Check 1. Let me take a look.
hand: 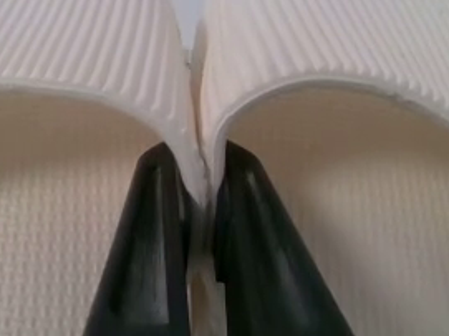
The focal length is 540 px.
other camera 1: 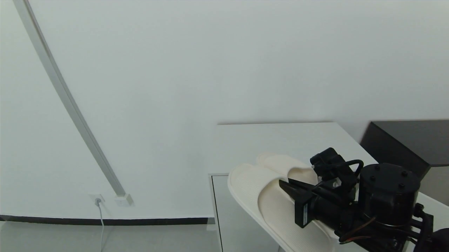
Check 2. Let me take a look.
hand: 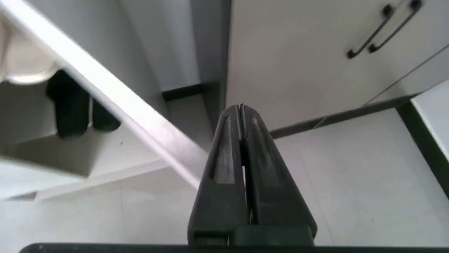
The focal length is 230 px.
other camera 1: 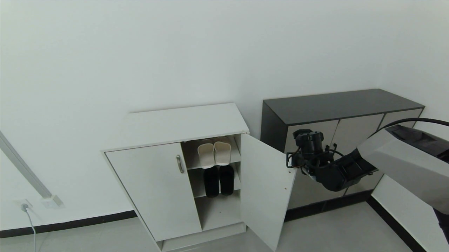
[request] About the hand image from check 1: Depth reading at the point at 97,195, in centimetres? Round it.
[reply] 21 centimetres
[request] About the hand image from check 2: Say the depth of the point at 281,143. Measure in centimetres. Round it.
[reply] 98 centimetres
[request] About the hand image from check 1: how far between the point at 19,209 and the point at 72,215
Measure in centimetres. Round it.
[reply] 2 centimetres
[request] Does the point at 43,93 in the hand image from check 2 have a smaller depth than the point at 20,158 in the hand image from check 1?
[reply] No
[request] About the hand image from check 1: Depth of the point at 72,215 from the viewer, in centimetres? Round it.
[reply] 21 centimetres
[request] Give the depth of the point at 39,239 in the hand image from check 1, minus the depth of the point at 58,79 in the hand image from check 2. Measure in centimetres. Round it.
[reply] -40 centimetres
